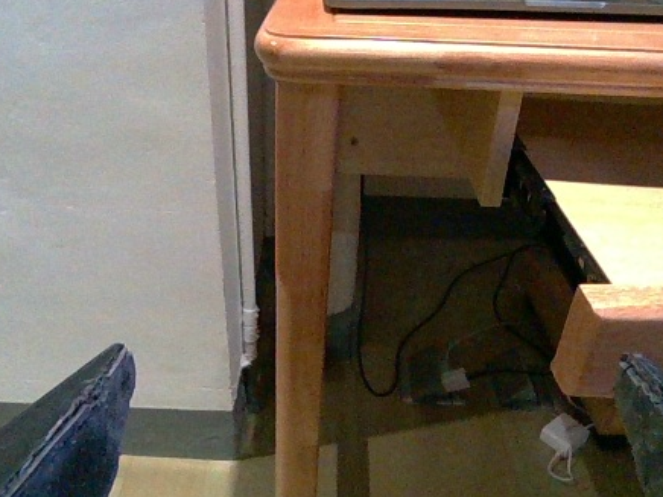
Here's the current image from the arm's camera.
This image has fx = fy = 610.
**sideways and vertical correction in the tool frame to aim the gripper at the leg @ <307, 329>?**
Left: 1.7 centimetres, down: 21.1 centimetres

